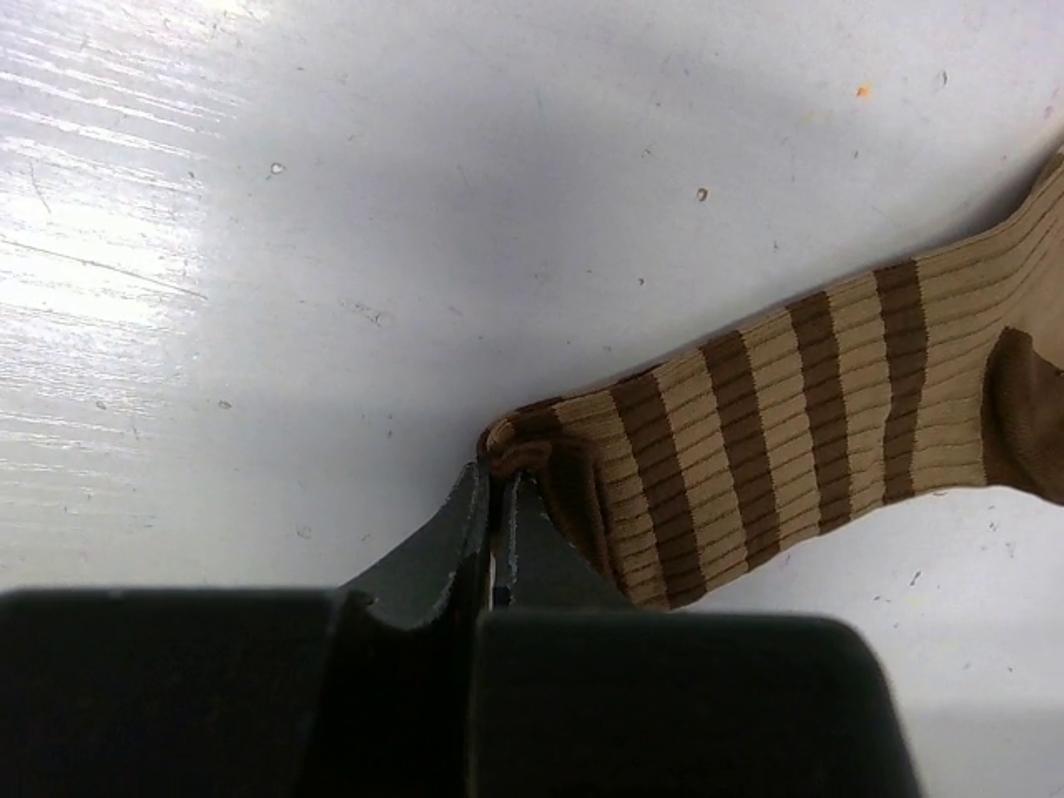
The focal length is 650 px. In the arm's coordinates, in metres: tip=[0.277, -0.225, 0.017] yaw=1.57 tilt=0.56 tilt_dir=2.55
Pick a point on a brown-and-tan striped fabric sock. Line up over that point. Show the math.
Brown-and-tan striped fabric sock: at (906, 381)
Where the gripper would land: (491, 460)
Offset right in the image ≈ 0.114 m
Offset up in the image ≈ 0.011 m
Image right, in the arm's axes = (cos(yaw), sin(yaw)) = (cos(1.57), sin(1.57)) = (0.001, 1.000)
Image up, in the arm's axes = (-sin(yaw), cos(yaw)) = (-1.000, 0.001)
Move = offset right * image right + offset up * image up = 0.114 * (0.001, 1.000) + 0.011 * (-1.000, 0.001) = (-0.011, 0.114) m
New position = tip + move = (0.277, -0.225) + (-0.011, 0.114) = (0.266, -0.111) m
Distance to move = sqrt((-0.011)^2 + 0.114^2) = 0.115 m
Lined up before moving (within 0.02 m)? 0.115 >= 0.02, so no
